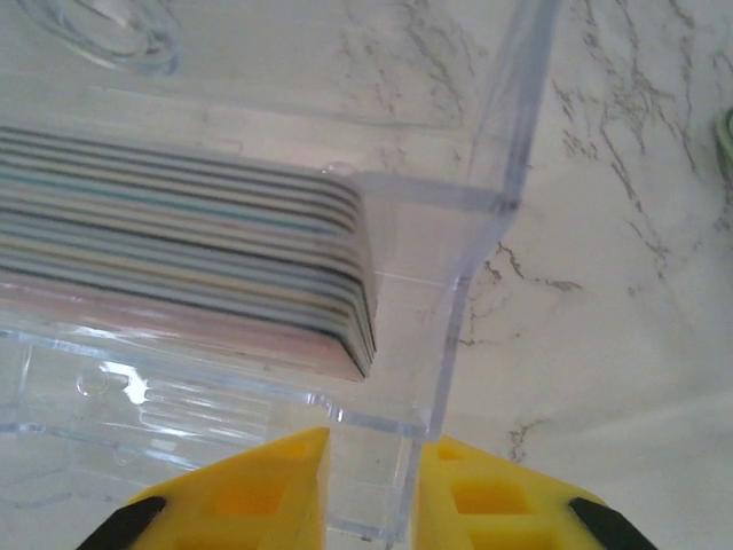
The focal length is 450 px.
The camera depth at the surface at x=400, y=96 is 5.5 in.
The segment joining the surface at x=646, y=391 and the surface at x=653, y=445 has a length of 0.6 in.
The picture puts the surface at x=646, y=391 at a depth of 5.2 in.
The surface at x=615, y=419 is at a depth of 5.2 in.
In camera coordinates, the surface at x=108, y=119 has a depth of 5.7 in.
